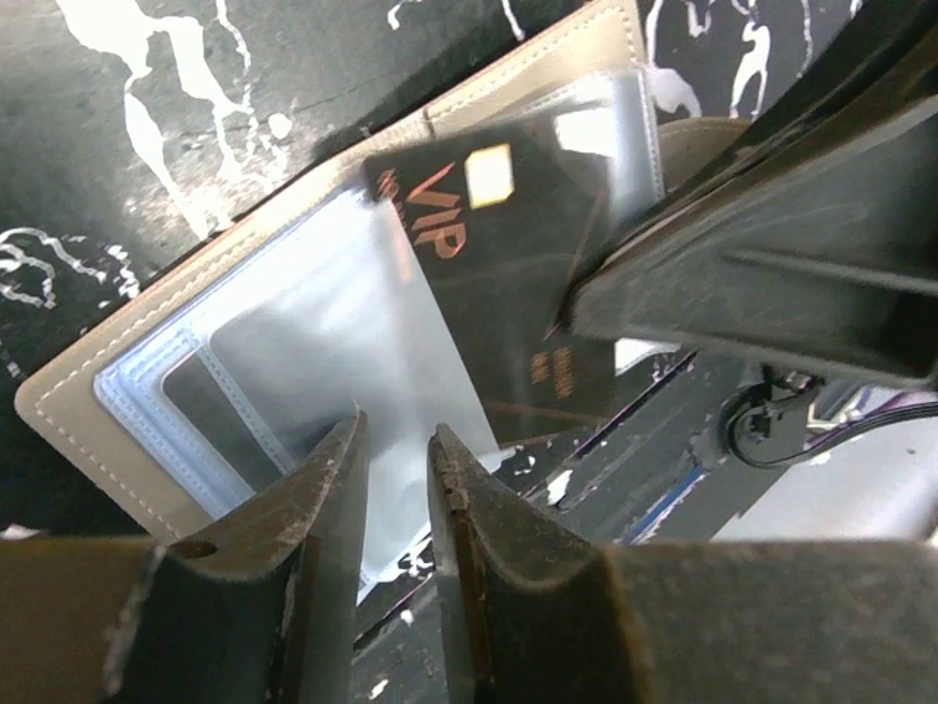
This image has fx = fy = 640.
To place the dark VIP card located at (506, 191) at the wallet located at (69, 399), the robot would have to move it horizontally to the left in the image.
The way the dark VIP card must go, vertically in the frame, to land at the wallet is down.
